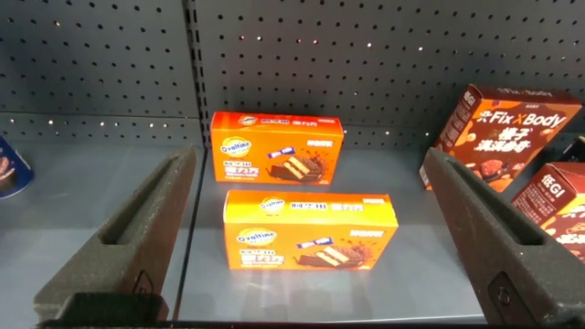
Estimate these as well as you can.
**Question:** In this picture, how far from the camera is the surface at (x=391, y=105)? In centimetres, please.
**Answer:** 47.9 cm

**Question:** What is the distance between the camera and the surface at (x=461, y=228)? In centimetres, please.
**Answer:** 9.7 cm

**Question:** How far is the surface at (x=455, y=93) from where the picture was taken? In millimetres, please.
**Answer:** 470 mm

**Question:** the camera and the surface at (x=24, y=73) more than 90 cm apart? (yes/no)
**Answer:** No

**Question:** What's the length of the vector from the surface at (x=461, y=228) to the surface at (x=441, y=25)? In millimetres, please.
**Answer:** 389 mm

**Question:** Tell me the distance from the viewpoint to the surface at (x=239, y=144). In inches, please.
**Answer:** 16.2 in

